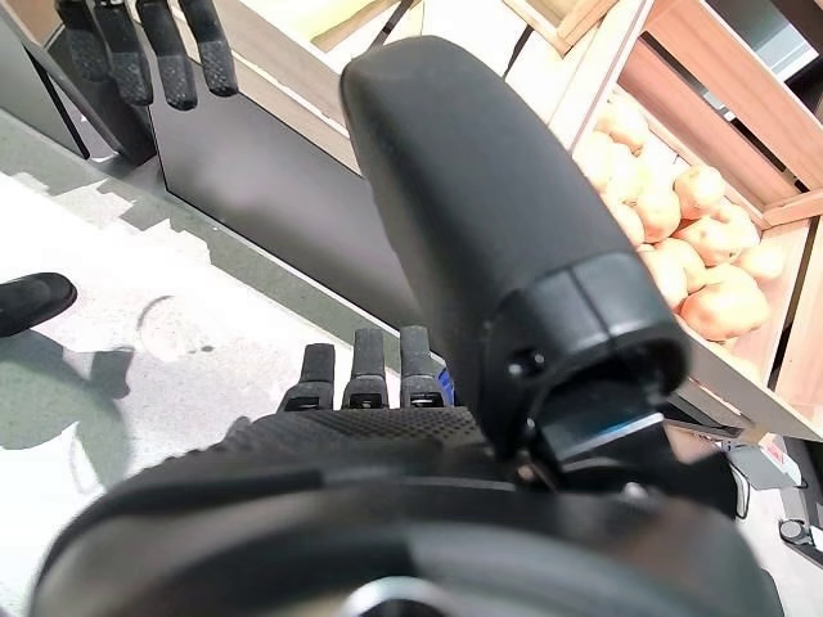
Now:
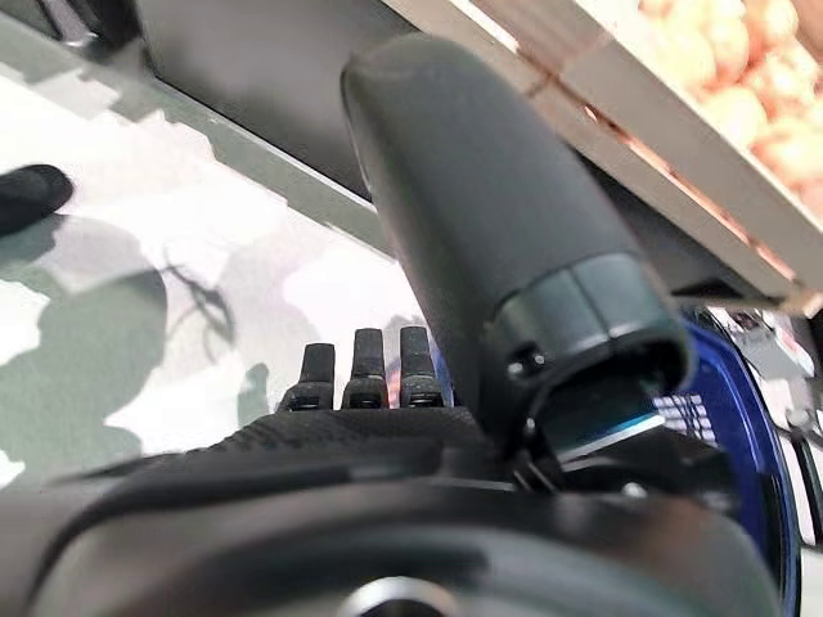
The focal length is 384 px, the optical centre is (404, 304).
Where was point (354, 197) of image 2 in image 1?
[338, 298]
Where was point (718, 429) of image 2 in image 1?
hidden
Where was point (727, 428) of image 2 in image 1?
hidden
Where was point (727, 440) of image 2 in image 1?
hidden
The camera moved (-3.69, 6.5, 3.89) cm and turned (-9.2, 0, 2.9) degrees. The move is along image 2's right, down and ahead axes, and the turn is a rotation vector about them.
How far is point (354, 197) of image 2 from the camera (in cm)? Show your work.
Same point in image 1: (338, 298)
Lens distortion: small
Without the rotation = (338, 298) rotated by (9.2, 0, -2.9) degrees = (335, 239)
Shift in y = 239 - 197 = 42 px
Pixels from centre = 239 - 304 = -65 px
Depth = (focal length · move down - pixels from centre · move ahead) / shift = (384 · 6.5 - (-65) · 3.89) / 42 = (2496 - (-252.85)) / 42 = 2748.85 / 42 = 65.4 cm
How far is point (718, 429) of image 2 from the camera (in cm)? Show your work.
Same point in image 1: hidden, so can't triangulate
Depth by eye ≈ 47.0 cm
